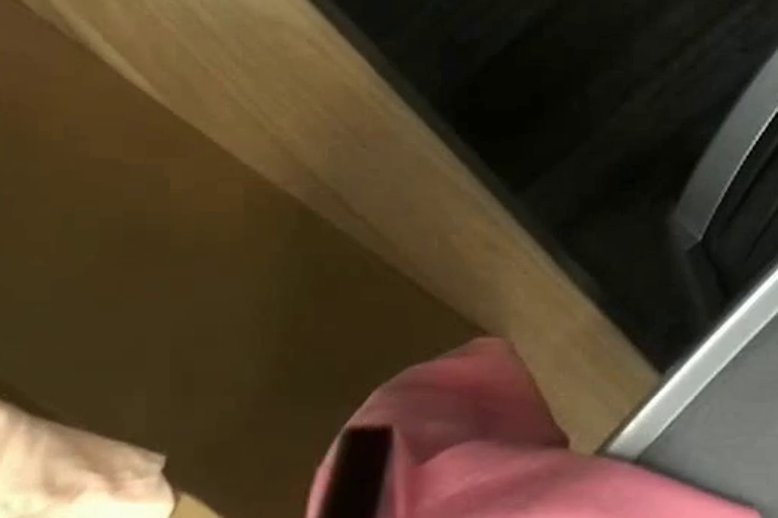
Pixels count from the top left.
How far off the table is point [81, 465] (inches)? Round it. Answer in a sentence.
Relative to the table, the height of point [81, 465] is 11 inches.
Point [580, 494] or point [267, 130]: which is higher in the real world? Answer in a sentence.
Of point [580, 494] and point [267, 130], point [580, 494] is higher.
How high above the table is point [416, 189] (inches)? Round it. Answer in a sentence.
Relative to the table, the height of point [416, 189] is 0 inches.
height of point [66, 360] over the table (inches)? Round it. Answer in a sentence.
Relative to the table, the height of point [66, 360] is 9 inches.
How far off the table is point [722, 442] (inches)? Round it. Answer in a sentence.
Relative to the table, the height of point [722, 442] is 13 inches.
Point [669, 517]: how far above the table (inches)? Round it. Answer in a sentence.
Relative to the table, the height of point [669, 517] is 14 inches.
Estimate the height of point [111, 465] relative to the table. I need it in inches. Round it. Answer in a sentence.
Point [111, 465] is 11 inches above the table.
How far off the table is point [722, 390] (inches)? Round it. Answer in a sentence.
Relative to the table, the height of point [722, 390] is 13 inches.
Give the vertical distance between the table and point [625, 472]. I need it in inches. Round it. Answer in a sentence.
Measured up from the table, point [625, 472] is at 14 inches.
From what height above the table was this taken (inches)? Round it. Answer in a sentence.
The camera is 23 inches above the table.
